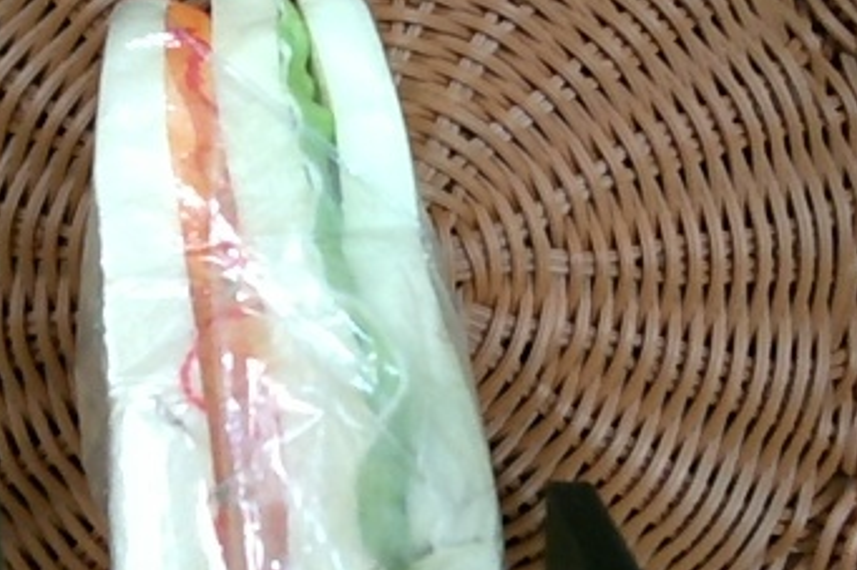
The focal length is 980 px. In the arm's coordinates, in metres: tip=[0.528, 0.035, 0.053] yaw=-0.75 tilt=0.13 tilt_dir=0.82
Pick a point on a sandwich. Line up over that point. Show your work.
Sandwich: at (282, 410)
Spot straight below the gripper: (264, 459)
Error right in the image: about 0.005 m
Error up in the image: about 0.017 m
Image right, in the arm's axes = (cos(yaw), sin(yaw)) = (cos(-0.75), sin(-0.75)) = (0.732, -0.682)
Image up, in the arm's axes = (-sin(yaw), cos(yaw)) = (0.682, 0.732)
Move = error right * image right + error up * image up = 0.005 * (0.732, -0.682) + 0.017 * (0.682, 0.732) = (0.015, 0.009) m
Goal = tip + move = (0.528, 0.035) + (0.015, 0.009) = (0.543, 0.044) m
Length of the move = sqrt(0.015^2 + 0.009^2) = 0.017 m
Lined up already (within 0.02 m)? 0.017 < 0.02, so yes
